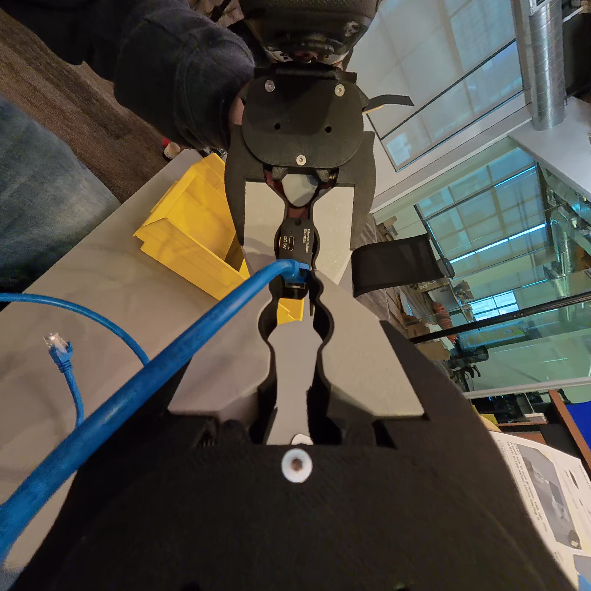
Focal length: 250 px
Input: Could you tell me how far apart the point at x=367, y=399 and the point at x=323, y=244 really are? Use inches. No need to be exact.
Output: I'd say 5 in.
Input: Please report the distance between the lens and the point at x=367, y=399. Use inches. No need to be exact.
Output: Depth: 3 in.
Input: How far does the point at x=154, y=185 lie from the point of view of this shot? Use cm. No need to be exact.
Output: Estimated at 45 cm.
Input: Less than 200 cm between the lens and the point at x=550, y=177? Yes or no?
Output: No.
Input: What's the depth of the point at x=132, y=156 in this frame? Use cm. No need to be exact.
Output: Maybe 125 cm.
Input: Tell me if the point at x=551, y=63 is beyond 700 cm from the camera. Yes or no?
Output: No.
